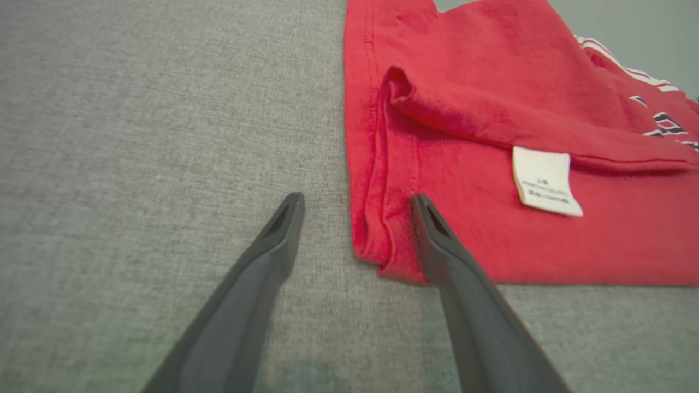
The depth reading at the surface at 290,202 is 9 centimetres.
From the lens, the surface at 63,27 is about 11 centimetres away.
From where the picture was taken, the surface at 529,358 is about 5 centimetres away.
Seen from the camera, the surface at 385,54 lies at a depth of 15 centimetres.
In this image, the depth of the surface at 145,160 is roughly 9 centimetres.
